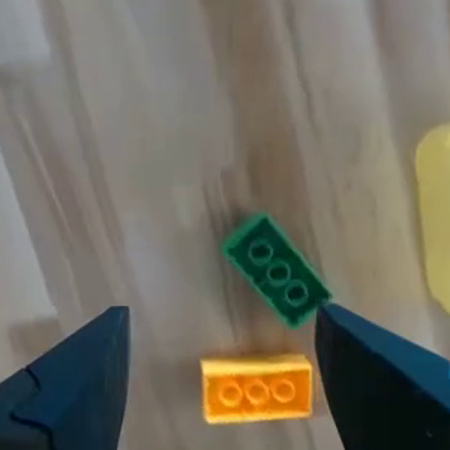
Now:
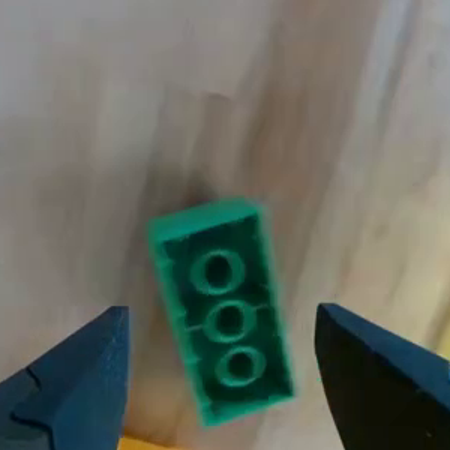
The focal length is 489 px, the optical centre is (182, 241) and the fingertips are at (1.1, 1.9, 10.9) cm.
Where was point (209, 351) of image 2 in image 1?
[275, 293]
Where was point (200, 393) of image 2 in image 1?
[281, 314]
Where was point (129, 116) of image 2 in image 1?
[189, 198]
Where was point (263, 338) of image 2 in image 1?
[301, 274]
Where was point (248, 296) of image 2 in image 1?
[283, 256]
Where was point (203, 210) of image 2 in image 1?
[242, 223]
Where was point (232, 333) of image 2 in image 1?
[283, 278]
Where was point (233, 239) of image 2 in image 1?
[261, 232]
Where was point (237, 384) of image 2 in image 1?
[299, 303]
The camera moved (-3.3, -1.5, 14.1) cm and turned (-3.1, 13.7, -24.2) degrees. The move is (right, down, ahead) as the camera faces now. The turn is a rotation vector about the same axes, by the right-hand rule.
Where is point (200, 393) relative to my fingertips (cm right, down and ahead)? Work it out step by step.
In image 1: (281, 314)
Lens distortion: small
Corrected for the turn = (281, 314) rotated by (3.1, -13.7, 24.2) degrees = (134, 296)
Shift in y = 296 − 393 = -97 px
Pixels from centre = 296 − 241 = 55 px
Depth = (focal length × move down − pixels from centre × move ahead) ÷ shift = (489 × (-1.5) − 55 × 14.1) ÷ (-97) = (-733.5 − 775.5) ÷ (-97) = -1509 ÷ (-97) = 15.6 cm
Right of the camera = (x − centre x) × depth ÷ focal length = (200 − 182) × 15.6 ÷ 489 = 0.6 cm
Down from the camera = (y − centre y) × depth ÷ focal length = (393 − 241) × 15.6 ÷ 489 = 4.8 cm
From the fingertips = (right, down, depth) − fingertips = (0.6, 4.8, 15.6) − (1.1, 1.9, 10.9) = (-0.5, 2.9, 4.7) cm
Between the fingers? no
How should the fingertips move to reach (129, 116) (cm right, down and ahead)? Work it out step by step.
In image 1: (189, 198)
Lens distortion: small
Corrected for the turn = (189, 198) rotated by (3.1, -13.7, 24.2) degrees = (97, 153)
Shift in y = 153 − 116 = 37 px
Pixels from centre = 153 − 241 = -88 px
Depth = (focal length × move down − pixels from centre × move ahead) ÷ shift = (489 × (-1.5) − (-88) × 14.1) ÷ 37 = (-733.5 − (-1240.8)) ÷ 37 = 507.3 ÷ 37 = 13.7 cm
Right of the camera = (x − centre x) × depth ÷ focal length = (129 − 182) × 13.7 ÷ 489 = -1.5 cm
Down from the camera = (y − centre y) × depth ÷ focal length = (116 − 241) × 13.7 ÷ 489 = -3.5 cm
From the fingertips = (right, down, depth) − fingertips = (-1.5, -3.5, 13.7) − (1.1, 1.9, 10.9) = (-2.6, -5.4, 2.8) cm
Between the fingers? no
